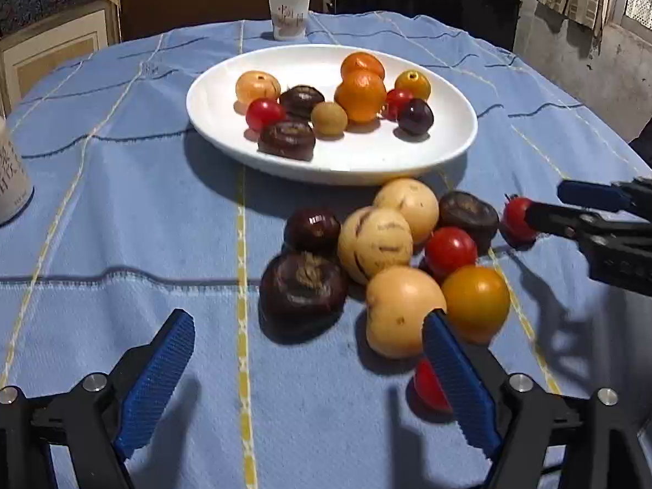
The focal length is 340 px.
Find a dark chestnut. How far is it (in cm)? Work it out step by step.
Position in the image: (310, 229)
Edges: (308, 251), (316, 208)
Span in pixels = sqrt((316 - 308)^2 + (251 - 208)^2) = 44 px
Actual span: about 2.4 cm
Distance from the camera = focal length * actual span / span in pixels = 340 * 2.4 / 44 = 18.5 cm
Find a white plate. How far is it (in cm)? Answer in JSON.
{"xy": [362, 157], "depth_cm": 24.9}
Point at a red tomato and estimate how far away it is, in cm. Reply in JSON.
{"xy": [450, 249], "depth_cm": 17.0}
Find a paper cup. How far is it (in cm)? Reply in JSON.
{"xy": [289, 6], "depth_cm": 45.1}
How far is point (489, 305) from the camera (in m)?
0.137
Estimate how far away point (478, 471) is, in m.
0.106
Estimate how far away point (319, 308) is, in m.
0.152
